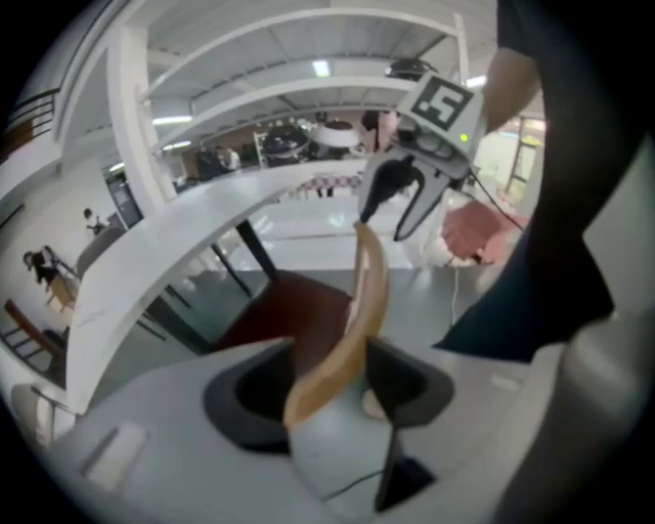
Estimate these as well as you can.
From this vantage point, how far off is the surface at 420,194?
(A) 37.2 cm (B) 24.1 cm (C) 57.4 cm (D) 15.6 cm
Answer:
D
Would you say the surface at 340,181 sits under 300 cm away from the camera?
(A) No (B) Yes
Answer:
B
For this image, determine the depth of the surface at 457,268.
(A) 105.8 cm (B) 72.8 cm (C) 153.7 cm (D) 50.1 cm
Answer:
A
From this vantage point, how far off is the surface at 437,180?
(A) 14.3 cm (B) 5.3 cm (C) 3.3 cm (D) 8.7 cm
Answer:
A
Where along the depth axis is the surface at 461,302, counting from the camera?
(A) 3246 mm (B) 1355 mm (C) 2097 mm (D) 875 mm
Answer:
D
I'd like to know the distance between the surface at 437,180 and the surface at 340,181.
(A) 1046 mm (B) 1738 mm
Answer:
B
